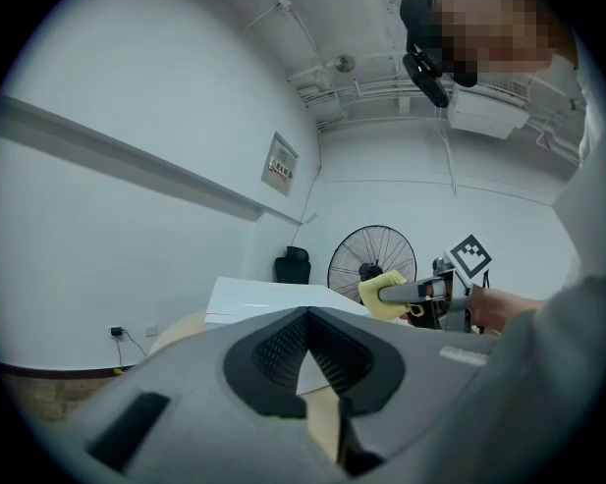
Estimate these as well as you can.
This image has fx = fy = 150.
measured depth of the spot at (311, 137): 180cm
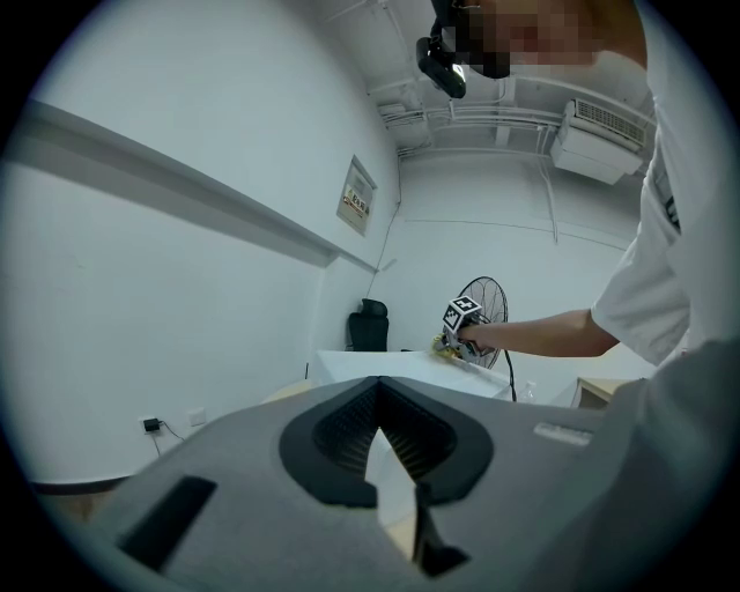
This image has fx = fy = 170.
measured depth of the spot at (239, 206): 70cm
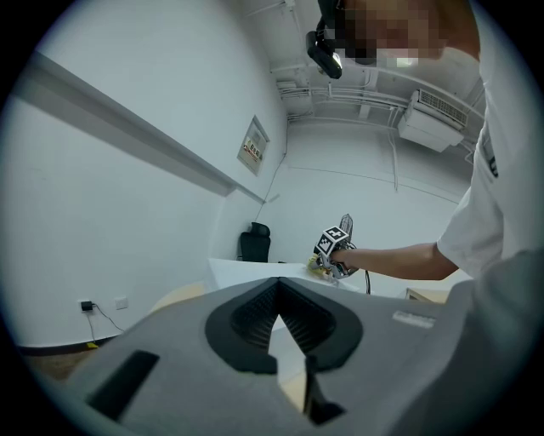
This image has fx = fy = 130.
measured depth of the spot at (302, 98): 149cm
